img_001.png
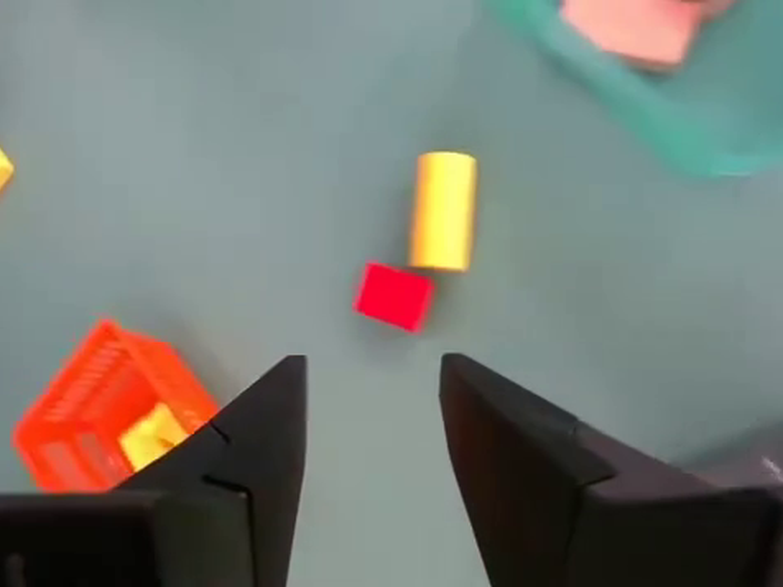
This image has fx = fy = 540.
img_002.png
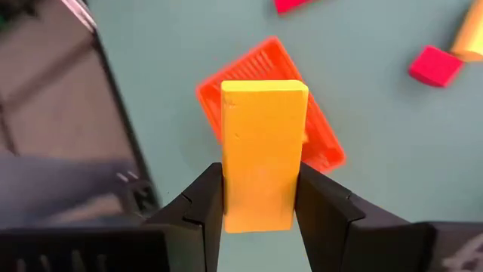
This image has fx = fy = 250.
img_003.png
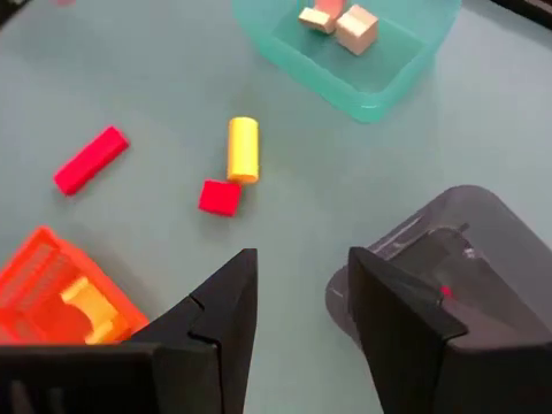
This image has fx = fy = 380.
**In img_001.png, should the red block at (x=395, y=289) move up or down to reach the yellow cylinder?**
Up.

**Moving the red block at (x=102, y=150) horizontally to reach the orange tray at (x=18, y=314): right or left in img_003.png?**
Left.

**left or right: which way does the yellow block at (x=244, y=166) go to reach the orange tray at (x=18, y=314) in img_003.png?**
Left.

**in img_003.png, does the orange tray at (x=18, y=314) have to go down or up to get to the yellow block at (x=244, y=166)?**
Up.

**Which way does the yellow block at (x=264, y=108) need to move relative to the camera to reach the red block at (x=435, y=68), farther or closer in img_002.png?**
Farther.

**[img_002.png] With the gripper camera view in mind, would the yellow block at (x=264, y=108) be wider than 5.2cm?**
No.

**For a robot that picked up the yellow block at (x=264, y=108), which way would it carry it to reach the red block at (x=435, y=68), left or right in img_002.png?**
Right.

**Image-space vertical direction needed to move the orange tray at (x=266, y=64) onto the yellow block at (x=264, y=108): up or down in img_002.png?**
Down.

